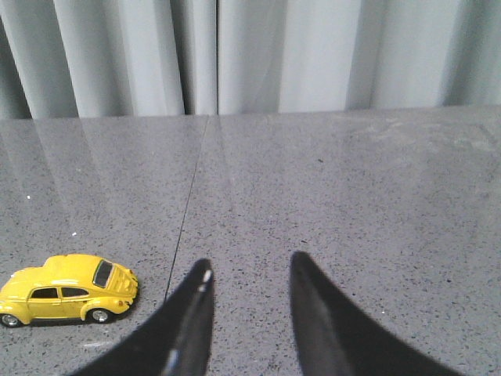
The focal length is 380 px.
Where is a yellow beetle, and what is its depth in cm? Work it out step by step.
Position in the image: (84, 287)
Opposite edges: (67, 255), (69, 318)
Apparent span = √((69 - 67)² + (318 - 255)²) = 63 px
Actual span ≈ 4.8 cm
Distance from the camera = focal length × actual span / apparent span = 380 × 4.8 / 63 = 29.0 cm
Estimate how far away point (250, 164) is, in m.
0.52
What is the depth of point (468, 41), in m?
0.65
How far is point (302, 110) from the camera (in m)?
0.70
